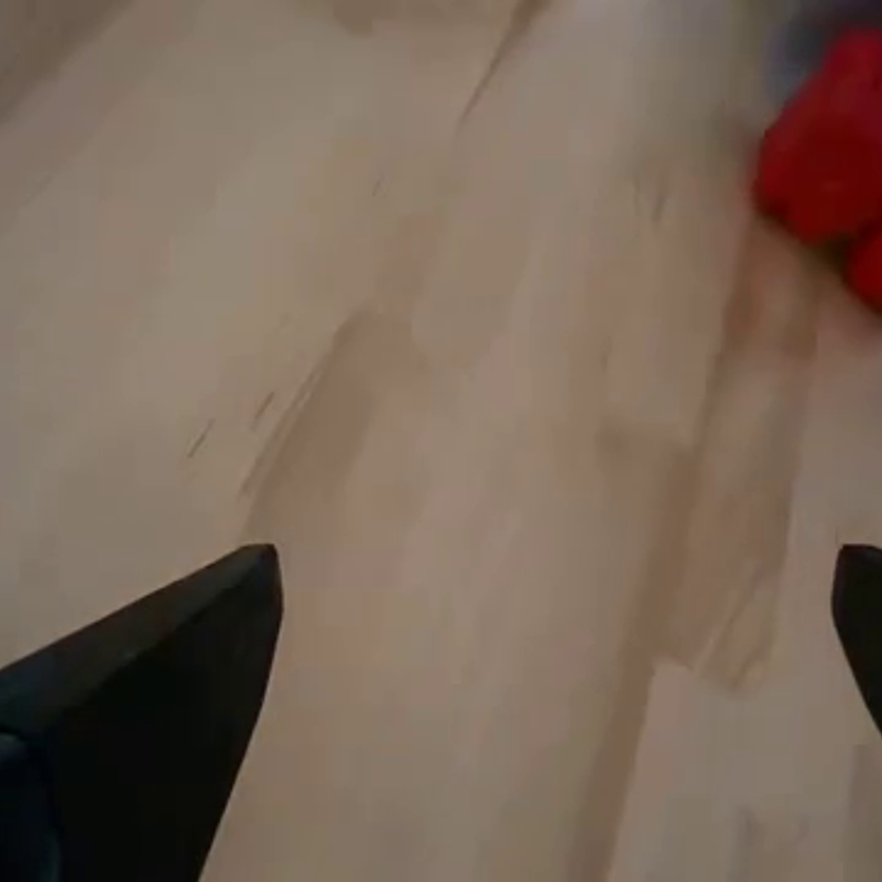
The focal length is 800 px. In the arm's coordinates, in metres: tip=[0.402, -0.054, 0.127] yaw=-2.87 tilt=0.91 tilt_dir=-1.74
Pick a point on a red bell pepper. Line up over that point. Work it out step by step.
Red bell pepper: at (858, 135)
Where the gripper would land: (312, 701)
Offset right in the picture ~ 0.184 m
Offset up in the picture ~ 0.225 m
Picture right, in the arm's axes = (cos(yaw), sin(yaw)) = (cos(-2.87), sin(-2.87)) = (-0.963, -0.268)
Picture up, in the arm's axes = (-sin(yaw), cos(yaw)) = (0.268, -0.963)
Move = offset right * picture right + offset up * picture up = 0.184 * (-0.963, -0.268) + 0.225 * (0.268, -0.963) = (-0.117, -0.266) m
Goal = tip + move = (0.402, -0.054) + (-0.117, -0.266) = (0.285, -0.320) m
Length of the move = sqrt((-0.117)**2 + (-0.266)**2) = 0.291 m
Lined up already (within 0.02 m)? 0.291 >= 0.02, so no
